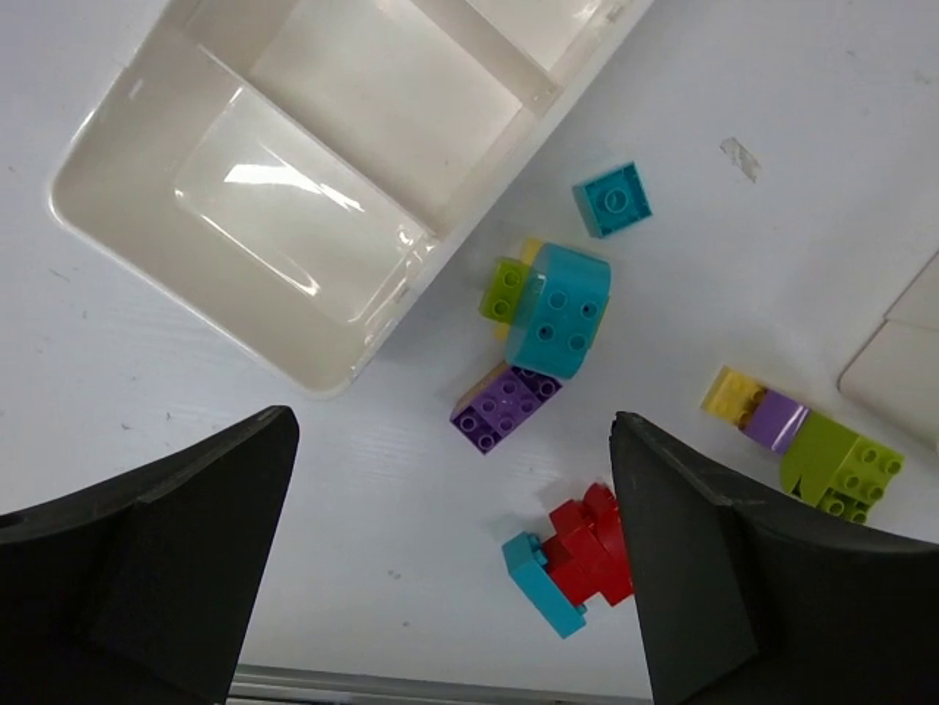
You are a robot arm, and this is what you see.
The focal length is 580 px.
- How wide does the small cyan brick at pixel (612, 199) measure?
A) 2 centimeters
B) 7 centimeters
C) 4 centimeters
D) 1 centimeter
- C
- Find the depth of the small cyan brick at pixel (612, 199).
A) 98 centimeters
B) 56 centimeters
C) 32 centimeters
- C
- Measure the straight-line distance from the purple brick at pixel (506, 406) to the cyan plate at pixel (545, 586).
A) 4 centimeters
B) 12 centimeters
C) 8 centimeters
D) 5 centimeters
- B
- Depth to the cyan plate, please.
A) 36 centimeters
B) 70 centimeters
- A
